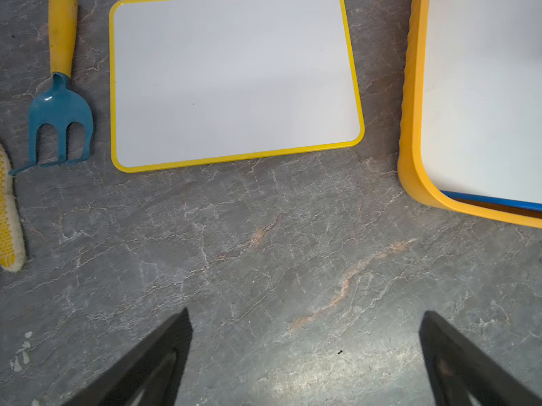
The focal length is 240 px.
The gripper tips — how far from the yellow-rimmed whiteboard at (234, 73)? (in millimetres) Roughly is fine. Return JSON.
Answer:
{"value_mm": 286}
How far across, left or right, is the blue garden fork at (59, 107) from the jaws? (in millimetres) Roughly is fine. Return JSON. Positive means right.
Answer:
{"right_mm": -277}
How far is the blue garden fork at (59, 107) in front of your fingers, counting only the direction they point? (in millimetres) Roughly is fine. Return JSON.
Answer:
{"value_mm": 223}
